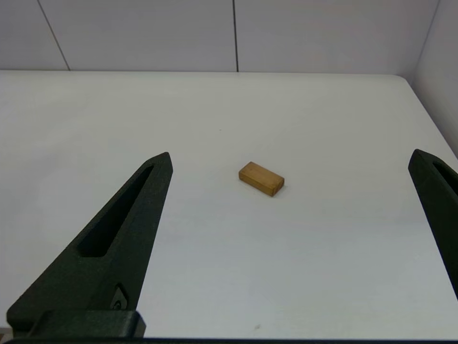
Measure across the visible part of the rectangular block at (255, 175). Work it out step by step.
True size ~ 6.0 cm
Opposite edges: (241, 168), (280, 189)
Size in the image = sqrt((280 - 241)**2 + (189 - 168)**2) = 44 px
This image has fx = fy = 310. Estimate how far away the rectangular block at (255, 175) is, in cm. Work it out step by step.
Depth = focal length * true size / size in the image = 310 * 6.0 / 44 = 42.3 cm
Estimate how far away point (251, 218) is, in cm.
36.5
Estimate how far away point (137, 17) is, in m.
0.579
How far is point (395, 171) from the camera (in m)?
0.427
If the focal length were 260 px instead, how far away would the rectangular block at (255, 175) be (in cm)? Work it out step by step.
Depth = focal length * true size / size in the image = 260 * 6.0 / 44 = 35.5 cm
